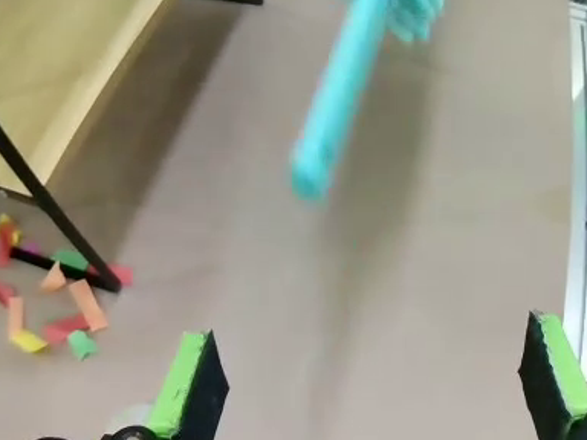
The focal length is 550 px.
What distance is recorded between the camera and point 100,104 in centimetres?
39.2

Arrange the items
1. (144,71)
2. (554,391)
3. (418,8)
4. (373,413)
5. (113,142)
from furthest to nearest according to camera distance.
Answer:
(144,71) → (113,142) → (373,413) → (418,8) → (554,391)

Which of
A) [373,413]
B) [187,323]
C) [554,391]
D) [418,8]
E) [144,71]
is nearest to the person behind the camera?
[554,391]

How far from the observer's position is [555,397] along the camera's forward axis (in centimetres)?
10.4

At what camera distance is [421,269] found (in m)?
0.486

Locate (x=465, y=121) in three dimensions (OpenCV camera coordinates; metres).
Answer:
(0.182, -0.104, 0.564)

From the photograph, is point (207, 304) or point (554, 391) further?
point (207, 304)

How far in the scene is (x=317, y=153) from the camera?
20.4 cm

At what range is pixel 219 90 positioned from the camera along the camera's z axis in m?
0.598

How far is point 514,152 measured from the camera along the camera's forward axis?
0.542 m

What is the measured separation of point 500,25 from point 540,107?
0.455 feet

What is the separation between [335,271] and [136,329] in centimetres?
18.3

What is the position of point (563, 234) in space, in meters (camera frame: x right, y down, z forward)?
(0.260, 0.018, 0.494)

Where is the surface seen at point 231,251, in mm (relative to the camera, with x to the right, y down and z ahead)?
(-56, 29, 504)

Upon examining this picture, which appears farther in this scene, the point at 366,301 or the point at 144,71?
the point at 144,71

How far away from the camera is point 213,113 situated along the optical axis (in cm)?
58.2

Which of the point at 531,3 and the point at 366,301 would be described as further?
the point at 531,3

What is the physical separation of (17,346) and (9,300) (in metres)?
0.048

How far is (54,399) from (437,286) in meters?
0.353

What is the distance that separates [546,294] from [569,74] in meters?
0.292

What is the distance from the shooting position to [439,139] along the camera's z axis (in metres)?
0.554

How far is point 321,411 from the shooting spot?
431mm

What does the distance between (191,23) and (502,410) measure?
1.820 ft
